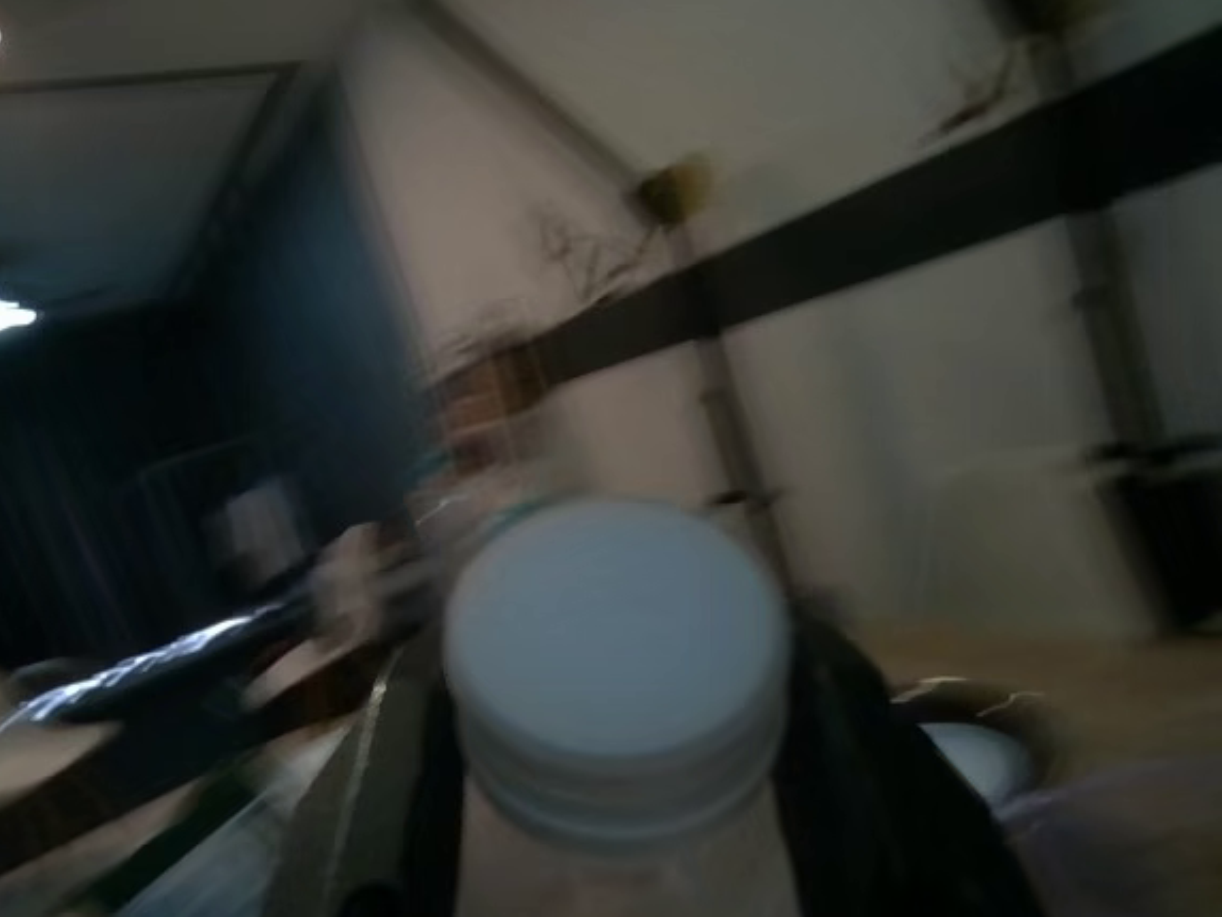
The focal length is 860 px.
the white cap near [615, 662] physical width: 0.03 m
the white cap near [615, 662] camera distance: 0.08 m
